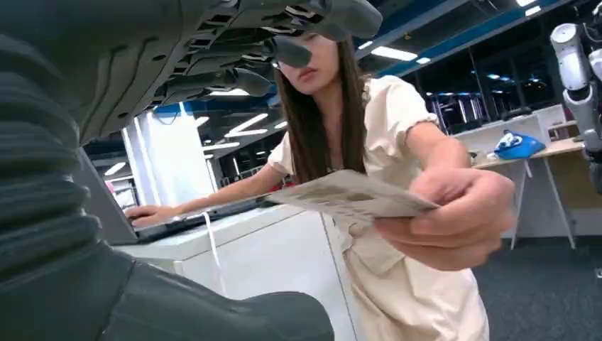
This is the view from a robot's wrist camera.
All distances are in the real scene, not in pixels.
the spot at (387, 307)–the spot at (392, 271) distance: 0.07 metres
the spot at (374, 242)–the spot at (329, 121) distance: 0.28 metres
the spot at (528, 209)–the spot at (314, 129) distance: 2.06 metres
farther item, the spot at (533, 149) vs the spot at (392, 271): the spot at (533, 149)
